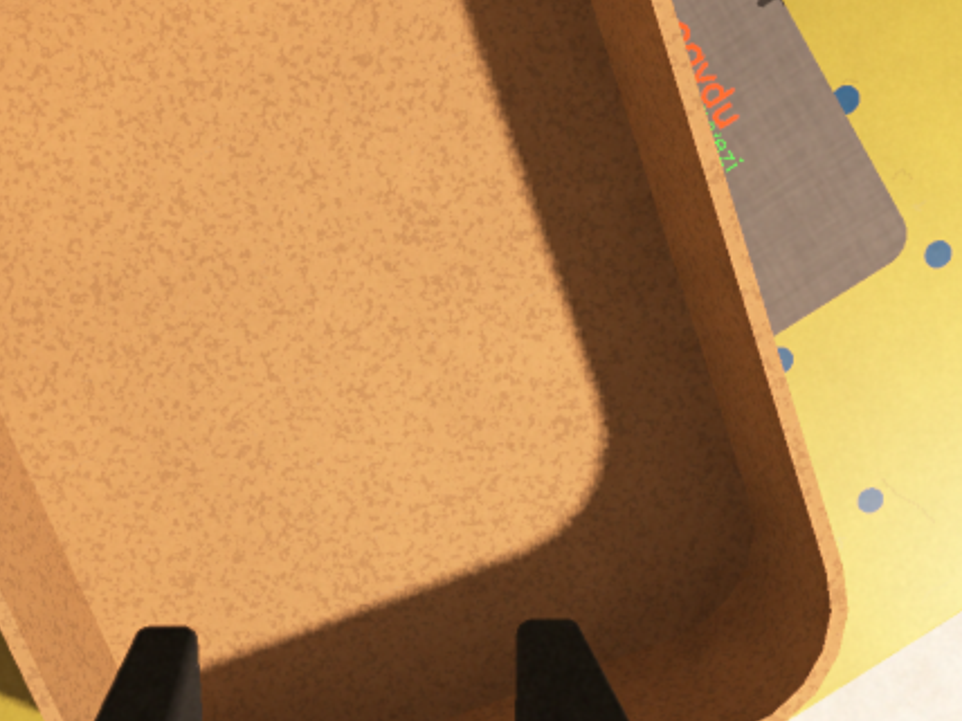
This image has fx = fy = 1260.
Operator: State the up/down offset of the spot at pixel (736, 230) from the gripper's pointing line in the end effector's frame.
Robot: 2.4 cm up
Operator: What's the fingertip-to-target distance if the target is the bin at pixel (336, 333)?
Robot: 24.3 cm
Operator: Starting from the current fingertip position, how should the arm move in the gripper frame to reach the spot at pixel (340, 180)?
Robot: 0.3 cm left, 3.0 cm up, 24.4 cm forward
Operator: Relative to the gripper, how far over to the left or right is the spot at pixel (736, 230)?
Robot: 9.6 cm right
